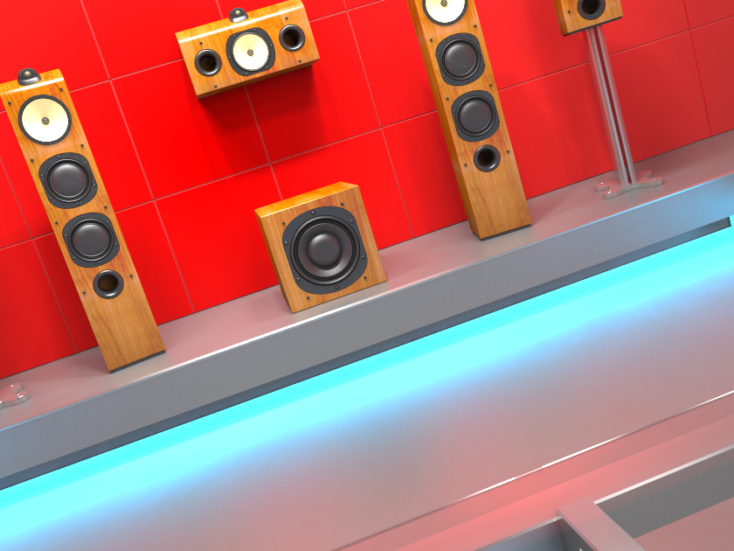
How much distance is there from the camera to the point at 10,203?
3.06m

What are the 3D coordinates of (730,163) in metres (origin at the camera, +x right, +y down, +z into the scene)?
(1.38, -0.42, 2.95)

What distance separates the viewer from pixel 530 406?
2.04m

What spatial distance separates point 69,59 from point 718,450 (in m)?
3.13

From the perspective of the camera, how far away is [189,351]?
2.67 metres

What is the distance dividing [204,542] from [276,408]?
779mm

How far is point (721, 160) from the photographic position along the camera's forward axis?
3057 millimetres

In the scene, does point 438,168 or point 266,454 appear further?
point 438,168

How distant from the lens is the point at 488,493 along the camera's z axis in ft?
1.17

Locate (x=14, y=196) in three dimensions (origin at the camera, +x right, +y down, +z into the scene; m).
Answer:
(-1.40, -0.31, 3.06)

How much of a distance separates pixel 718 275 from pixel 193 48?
6.64ft

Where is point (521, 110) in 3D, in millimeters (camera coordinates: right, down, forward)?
(681, -727, 3422)

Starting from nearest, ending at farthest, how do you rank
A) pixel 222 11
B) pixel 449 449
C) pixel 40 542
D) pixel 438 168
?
pixel 449 449, pixel 40 542, pixel 222 11, pixel 438 168

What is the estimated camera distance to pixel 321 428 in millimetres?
2314

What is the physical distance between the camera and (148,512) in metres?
2.12

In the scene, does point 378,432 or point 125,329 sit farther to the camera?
point 125,329

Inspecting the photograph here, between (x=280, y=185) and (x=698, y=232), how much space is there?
1.69m

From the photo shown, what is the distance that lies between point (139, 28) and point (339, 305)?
141 centimetres

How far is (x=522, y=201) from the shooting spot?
9.56 feet

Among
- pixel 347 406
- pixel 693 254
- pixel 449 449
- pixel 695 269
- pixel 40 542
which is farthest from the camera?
pixel 693 254

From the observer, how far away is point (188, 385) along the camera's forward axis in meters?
2.52

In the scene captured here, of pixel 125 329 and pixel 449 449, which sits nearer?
pixel 449 449

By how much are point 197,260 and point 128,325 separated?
2.00ft
